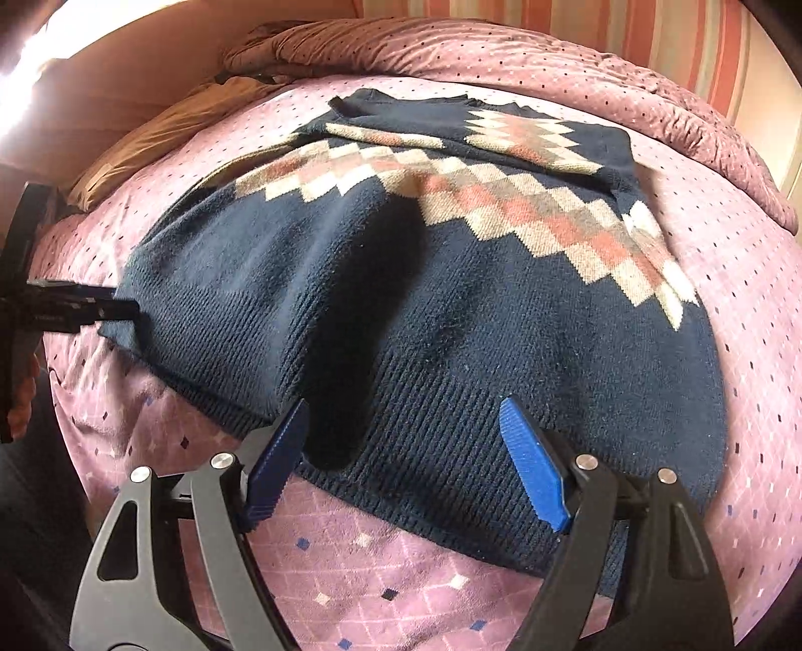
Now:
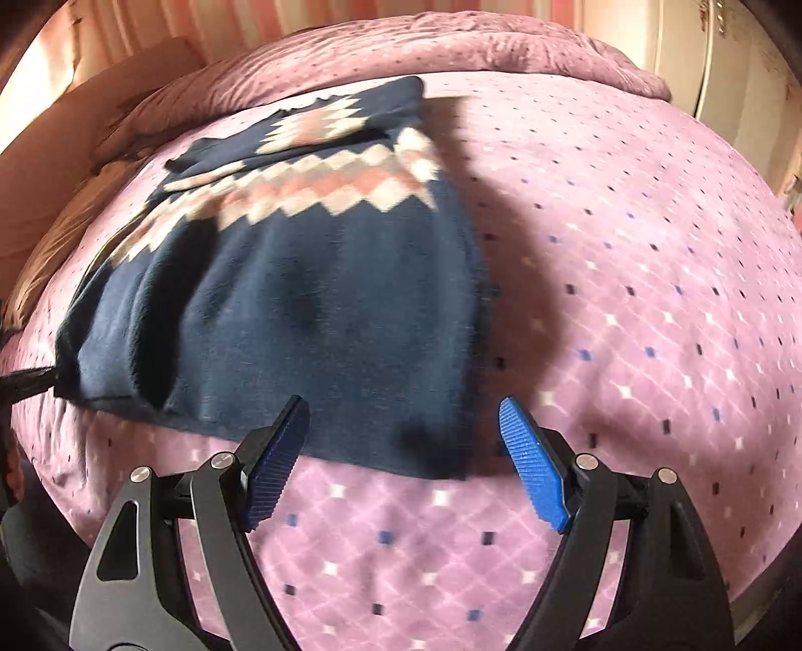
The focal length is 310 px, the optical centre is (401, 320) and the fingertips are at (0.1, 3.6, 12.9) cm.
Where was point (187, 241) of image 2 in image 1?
[385, 217]
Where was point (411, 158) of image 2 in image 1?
[655, 249]
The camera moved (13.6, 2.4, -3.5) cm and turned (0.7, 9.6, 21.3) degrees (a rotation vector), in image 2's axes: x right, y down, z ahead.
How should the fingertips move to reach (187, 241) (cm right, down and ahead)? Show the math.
Match in image 1: (385, 217)
Lens distortion: too large to triangulate
Estimated depth ≈ 23.8 cm
Right of the camera ≈ -20.5 cm
Down from the camera ≈ -7.6 cm
Offset = (right, down, depth) − fingertips = (-20.5, -7.6, 23.8) − (0.1, 3.6, 12.9) = (-20.6, -11.2, 10.9) cm
Would closing now pinch that exact spot? no
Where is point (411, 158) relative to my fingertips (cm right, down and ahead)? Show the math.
Match in image 1: (655, 249)
Lens distortion: too large to triangulate
Estimated depth ≈ 27.1 cm
Right of the camera ≈ 1.0 cm
Down from the camera ≈ -15.6 cm
Offset = (right, down, depth) − fingertips = (1.0, -15.6, 27.1) − (0.1, 3.6, 12.9) = (0.9, -19.2, 14.2) cm
Would closing now pinch that exact spot? no
